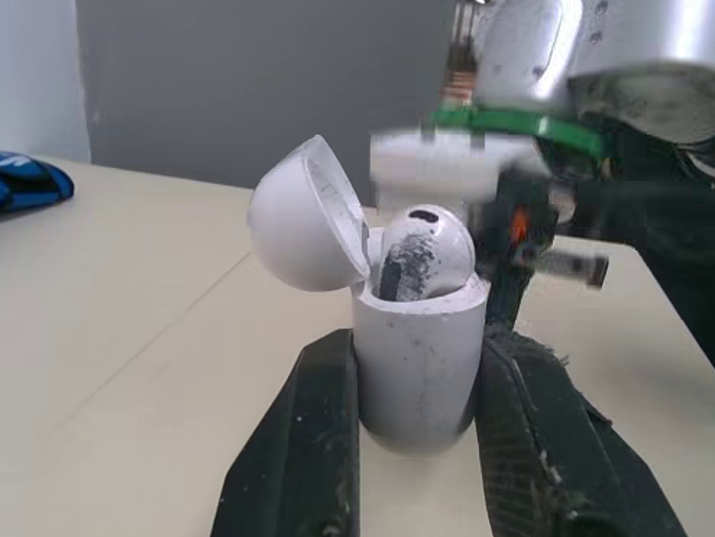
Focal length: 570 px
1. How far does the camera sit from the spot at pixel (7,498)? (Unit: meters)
0.229 m
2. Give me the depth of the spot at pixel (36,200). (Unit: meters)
0.542 m
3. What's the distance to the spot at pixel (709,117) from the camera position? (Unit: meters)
0.234 m
